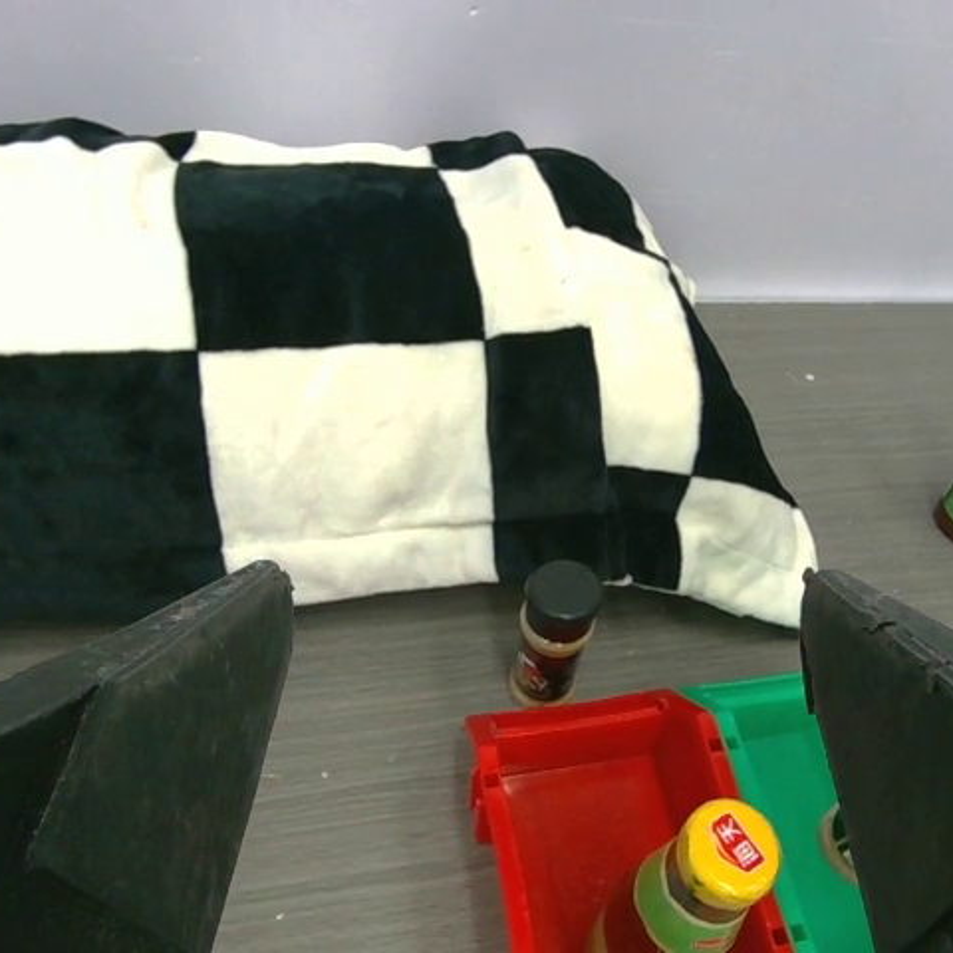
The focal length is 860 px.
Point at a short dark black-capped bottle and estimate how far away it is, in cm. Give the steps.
Location: (562, 586)
Edges: (521, 628), (586, 640)
Apparent size = sqrt((586 - 521)^2 + (640 - 628)^2) = 66 px
Actual size ≈ 3.4 cm
Distance from the camera = focal length * actual size / apparent size = 860 * 3.4 / 66 = 44.3 cm
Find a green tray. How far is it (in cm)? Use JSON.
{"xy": [767, 725], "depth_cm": 50.7}
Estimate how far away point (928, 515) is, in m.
0.662
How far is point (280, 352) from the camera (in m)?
0.432
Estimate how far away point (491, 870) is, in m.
0.447
